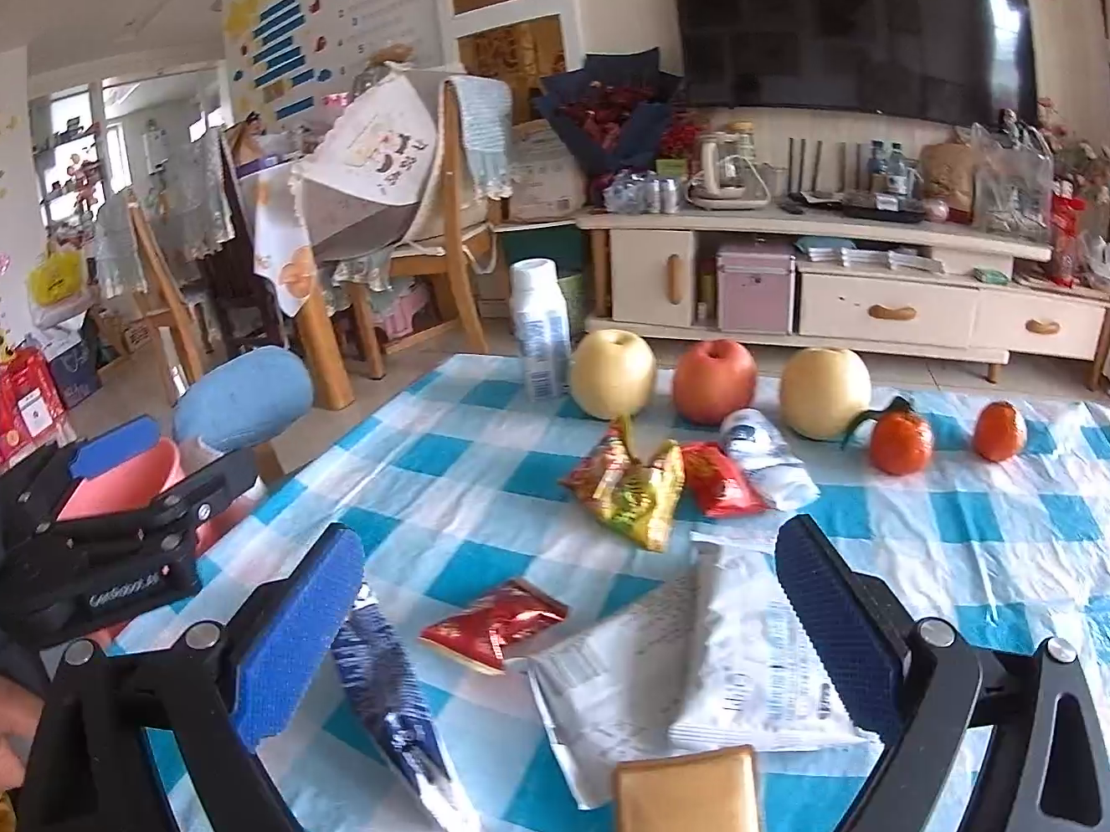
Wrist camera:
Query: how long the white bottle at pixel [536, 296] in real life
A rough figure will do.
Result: Roughly 14 cm.
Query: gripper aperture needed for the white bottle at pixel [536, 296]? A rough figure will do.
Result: Roughly 5 cm.
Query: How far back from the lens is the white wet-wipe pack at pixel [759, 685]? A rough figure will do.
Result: Roughly 19 cm.
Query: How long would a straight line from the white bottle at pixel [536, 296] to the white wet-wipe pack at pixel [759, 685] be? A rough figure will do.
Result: Roughly 37 cm.
